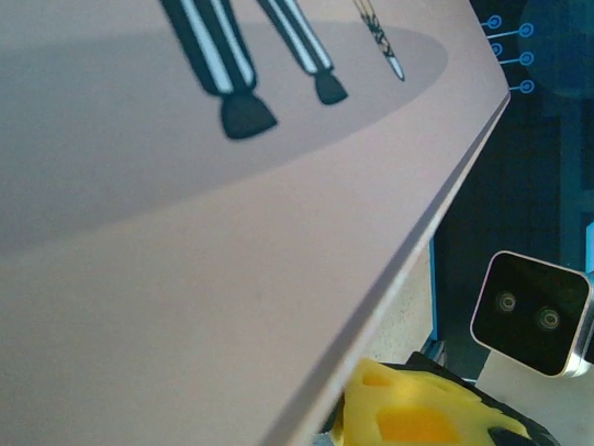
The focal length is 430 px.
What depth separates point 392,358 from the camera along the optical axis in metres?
0.475

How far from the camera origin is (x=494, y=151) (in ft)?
1.996

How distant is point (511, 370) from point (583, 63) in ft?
1.726

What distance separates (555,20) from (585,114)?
5.14 inches

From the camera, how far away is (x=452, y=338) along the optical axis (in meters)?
0.686

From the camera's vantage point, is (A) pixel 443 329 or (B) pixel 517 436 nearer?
(B) pixel 517 436

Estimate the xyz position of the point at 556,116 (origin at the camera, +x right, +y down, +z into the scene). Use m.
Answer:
(0.351, -0.143, 0.561)

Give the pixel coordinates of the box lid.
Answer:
[180, 233]

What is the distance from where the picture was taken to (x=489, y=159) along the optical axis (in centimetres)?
61.4

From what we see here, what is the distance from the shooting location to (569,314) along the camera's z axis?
0.160m

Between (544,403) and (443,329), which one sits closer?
(544,403)

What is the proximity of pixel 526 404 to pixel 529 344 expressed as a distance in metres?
0.027

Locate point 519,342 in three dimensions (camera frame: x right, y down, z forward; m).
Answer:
(0.091, 0.049, 0.170)

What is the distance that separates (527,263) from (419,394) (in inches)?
5.02

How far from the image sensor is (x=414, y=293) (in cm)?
55.1

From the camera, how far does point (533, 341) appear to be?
0.167 m

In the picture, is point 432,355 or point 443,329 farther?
point 443,329

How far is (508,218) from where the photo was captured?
613mm
